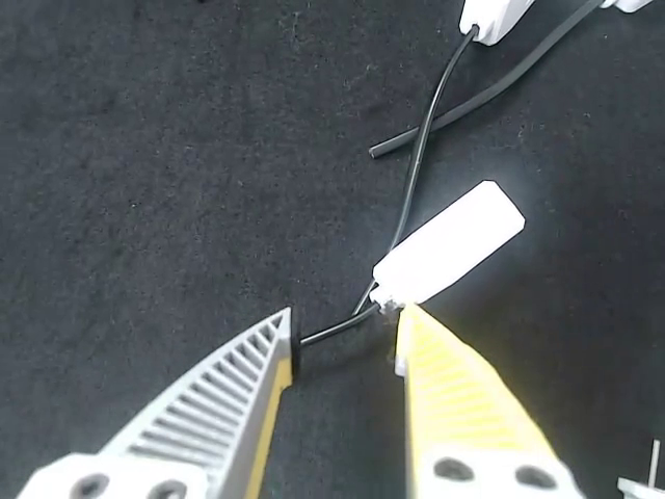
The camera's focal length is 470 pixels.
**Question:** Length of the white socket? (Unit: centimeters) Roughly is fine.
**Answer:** ~6 cm

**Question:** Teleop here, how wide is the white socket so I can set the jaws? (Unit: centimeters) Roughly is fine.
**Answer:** ~2 cm

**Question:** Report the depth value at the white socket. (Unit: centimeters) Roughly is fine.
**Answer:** ~16 cm

